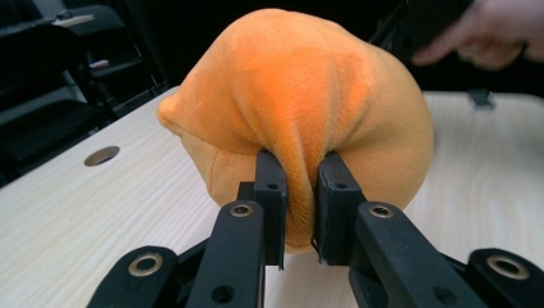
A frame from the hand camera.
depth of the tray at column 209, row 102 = not found
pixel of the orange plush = column 302, row 96
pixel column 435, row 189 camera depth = 244 mm
